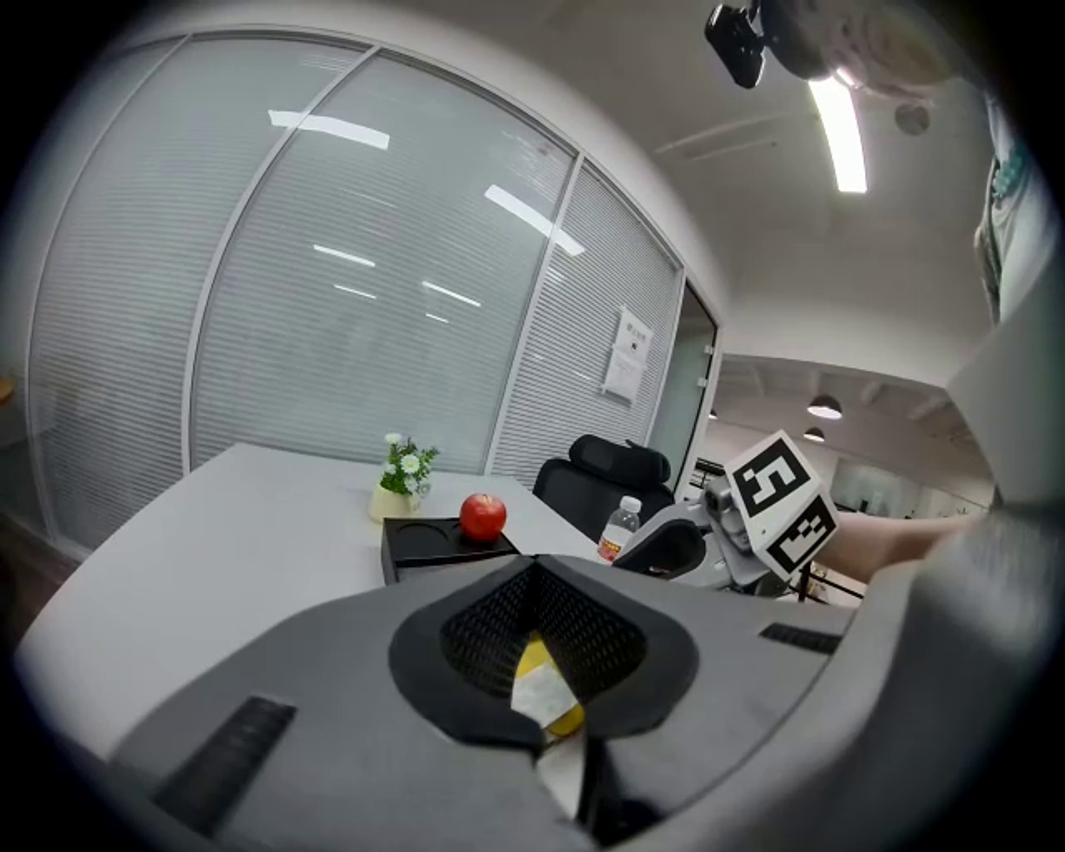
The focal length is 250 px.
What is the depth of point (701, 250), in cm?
161.5
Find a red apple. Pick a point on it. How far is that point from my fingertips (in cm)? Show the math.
Where the fingertips would meet: at (552, 542), depth ~ 11.0 cm
Red apple: at (483, 516), depth ~ 38.9 cm
Forward = object depth - fingertip depth = 38.9 - 11.0 = 27.9 cm
Right of the fingertips ~ -9.2 cm
Down from the fingertips ~ 9.2 cm
Straight-line distance = sqrt(forward**2 + right**2 + down**2) = sqrt(27.9**2 + (-9.2)**2 + 9.2**2) = 30.8 cm
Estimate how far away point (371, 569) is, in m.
0.34
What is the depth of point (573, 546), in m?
0.61
